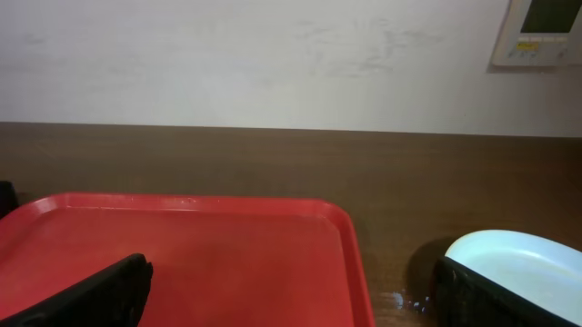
Input: what depth is the tray at (x=182, y=245) at
Output: About 12.9 in
Input: what depth is the point at (x=37, y=134) at
Output: About 23.2 in
Input: what depth is the point at (x=500, y=291) at
Output: About 2.7 in
